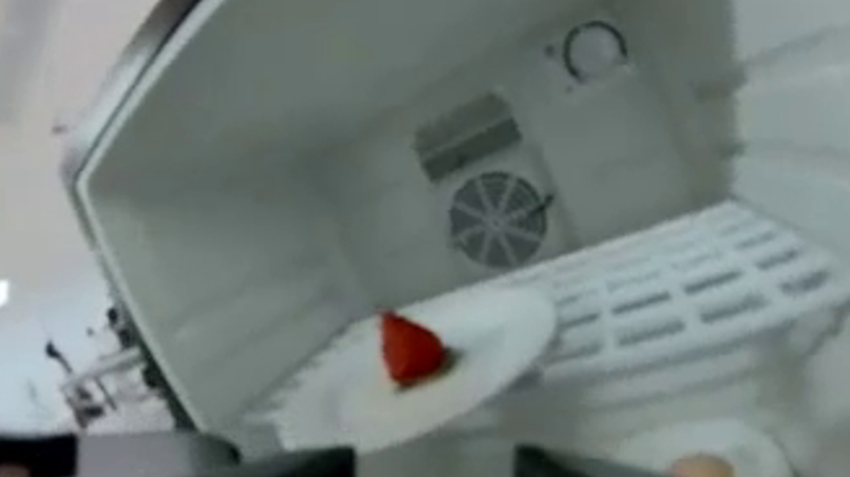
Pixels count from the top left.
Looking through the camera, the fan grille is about 317 mm away.
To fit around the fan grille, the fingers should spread 81 mm.
